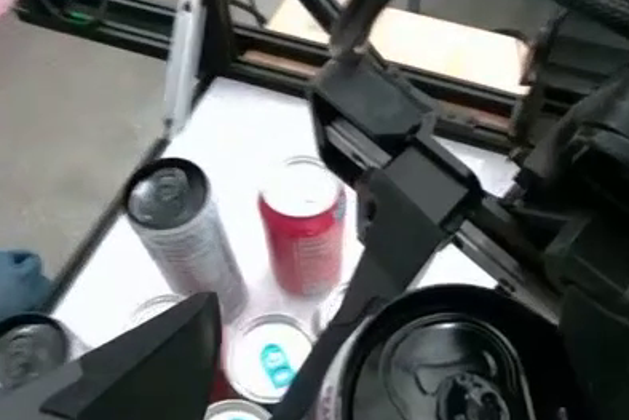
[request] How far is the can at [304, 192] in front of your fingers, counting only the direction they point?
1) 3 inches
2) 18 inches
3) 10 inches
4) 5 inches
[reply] 3
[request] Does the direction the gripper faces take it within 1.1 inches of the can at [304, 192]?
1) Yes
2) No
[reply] 2
